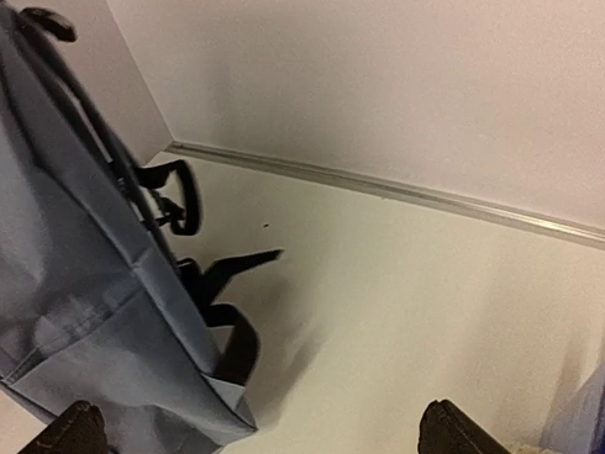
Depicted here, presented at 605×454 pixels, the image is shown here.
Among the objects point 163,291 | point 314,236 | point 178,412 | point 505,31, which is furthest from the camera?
point 314,236

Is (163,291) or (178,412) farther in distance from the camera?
(178,412)

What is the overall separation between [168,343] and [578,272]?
0.435 metres

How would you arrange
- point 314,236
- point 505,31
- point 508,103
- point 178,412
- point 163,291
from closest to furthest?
point 163,291
point 178,412
point 505,31
point 508,103
point 314,236

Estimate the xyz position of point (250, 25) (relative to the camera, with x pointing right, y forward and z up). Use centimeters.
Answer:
(-6.8, 53.1, 27.4)

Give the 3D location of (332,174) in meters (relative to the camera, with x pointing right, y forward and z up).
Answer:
(0.046, 0.638, 0.079)

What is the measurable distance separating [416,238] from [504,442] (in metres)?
0.265

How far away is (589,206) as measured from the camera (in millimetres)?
447

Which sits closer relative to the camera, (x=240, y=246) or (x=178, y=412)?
(x=178, y=412)

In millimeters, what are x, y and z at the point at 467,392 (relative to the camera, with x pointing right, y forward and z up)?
(159, 368, -159)

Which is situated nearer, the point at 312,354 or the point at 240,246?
the point at 312,354

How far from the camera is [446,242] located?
0.497 meters

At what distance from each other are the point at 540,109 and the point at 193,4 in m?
0.485

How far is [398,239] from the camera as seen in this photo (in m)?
0.518

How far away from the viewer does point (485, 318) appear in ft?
1.364

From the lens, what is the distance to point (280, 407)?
0.404 meters

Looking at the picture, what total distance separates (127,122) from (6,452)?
0.608m

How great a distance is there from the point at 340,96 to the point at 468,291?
0.296 meters

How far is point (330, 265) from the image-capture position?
516 mm

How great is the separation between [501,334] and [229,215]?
1.340 feet

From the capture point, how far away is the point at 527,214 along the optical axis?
19.64 inches

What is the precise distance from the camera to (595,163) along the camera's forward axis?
0.406 meters

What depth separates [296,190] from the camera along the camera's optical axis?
24.70 inches
